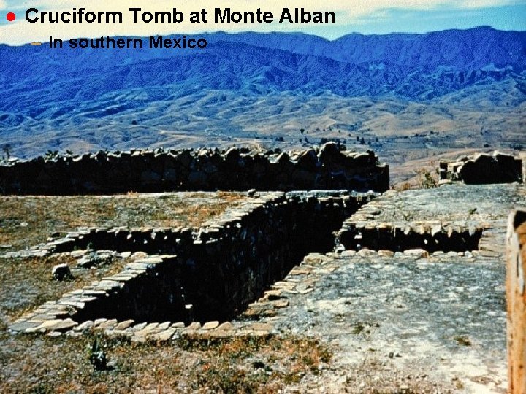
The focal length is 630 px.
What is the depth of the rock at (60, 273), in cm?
943.8
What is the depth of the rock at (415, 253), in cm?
935.2
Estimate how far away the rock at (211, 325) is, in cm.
710.9
